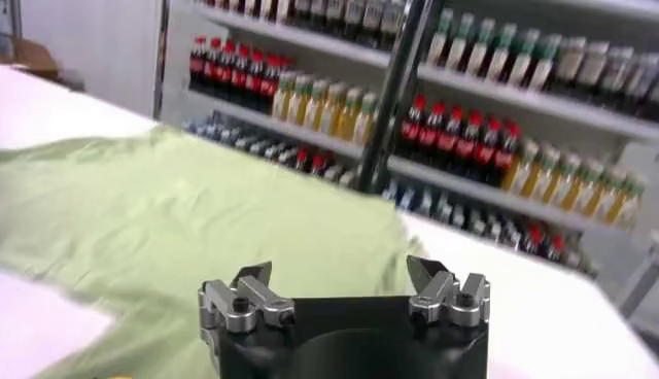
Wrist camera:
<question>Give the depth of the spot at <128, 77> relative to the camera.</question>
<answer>2.4 m.</answer>
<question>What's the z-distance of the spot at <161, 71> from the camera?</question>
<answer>1.5 m.</answer>
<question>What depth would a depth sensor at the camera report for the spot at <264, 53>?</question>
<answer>1.4 m.</answer>
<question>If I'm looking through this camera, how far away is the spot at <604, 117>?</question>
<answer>0.9 m.</answer>
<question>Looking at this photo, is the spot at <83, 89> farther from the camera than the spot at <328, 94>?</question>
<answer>Yes.</answer>
